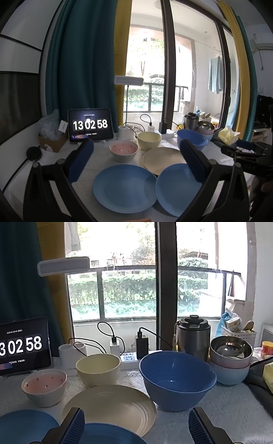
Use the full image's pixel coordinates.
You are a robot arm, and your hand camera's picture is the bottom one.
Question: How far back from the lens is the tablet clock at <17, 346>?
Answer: 0.535 m from the camera.

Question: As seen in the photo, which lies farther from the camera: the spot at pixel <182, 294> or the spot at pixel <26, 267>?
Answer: the spot at pixel <182, 294>

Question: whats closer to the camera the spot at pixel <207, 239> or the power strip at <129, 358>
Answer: The power strip at <129, 358>, I think.

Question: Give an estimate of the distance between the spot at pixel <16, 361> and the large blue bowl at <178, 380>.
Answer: Just about 0.508 m.

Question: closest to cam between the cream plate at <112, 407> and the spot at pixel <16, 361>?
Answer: It looks like the cream plate at <112, 407> is nearer.

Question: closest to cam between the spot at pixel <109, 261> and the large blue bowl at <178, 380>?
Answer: I'd say the large blue bowl at <178, 380>.

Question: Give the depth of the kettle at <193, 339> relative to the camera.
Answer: 0.441 m, roughly.

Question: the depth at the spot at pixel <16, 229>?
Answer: I'd estimate 0.458 m.

